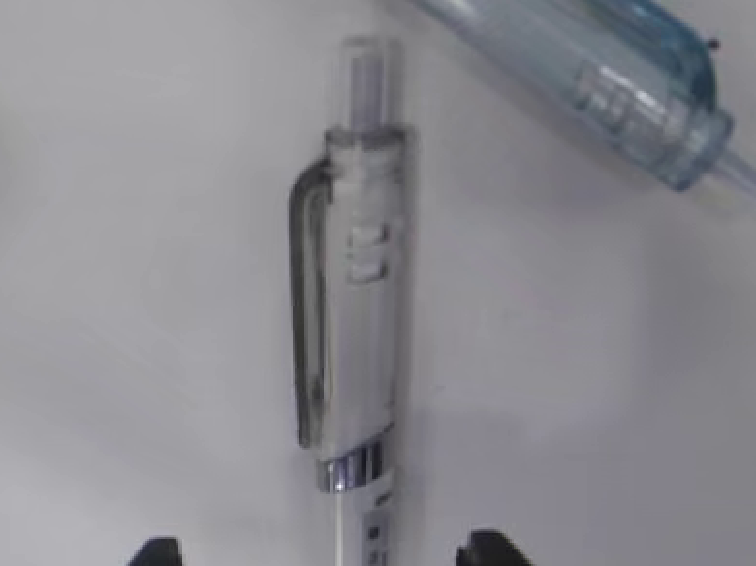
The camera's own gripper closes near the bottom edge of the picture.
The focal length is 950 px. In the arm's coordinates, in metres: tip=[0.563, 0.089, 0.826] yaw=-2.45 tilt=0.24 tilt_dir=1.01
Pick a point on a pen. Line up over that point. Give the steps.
Pen: at (534, 2)
Where the gripper would land: (346, 462)
Error right in the picture ≈ 0.020 m
Error up in the picture ≈ 0.064 m
Picture right, in the arm's axes = (cos(yaw), sin(yaw)) = (cos(-2.45), sin(-2.45)) = (-0.770, -0.638)
Picture up, in the arm's axes = (-sin(yaw), cos(yaw)) = (0.638, -0.770)
Move = error right × picture right + error up × picture up = 0.020 × (-0.770, -0.638) + 0.064 × (0.638, -0.770) = (0.025, -0.062) m
Target = tip + move = (0.563, 0.089) + (0.025, -0.062) = (0.588, 0.027) m
Distance to move = √(0.025² + (-0.062)²) = 0.067 m
Already lined up (within 0.02 m)? 0.067 ≥ 0.02, so no
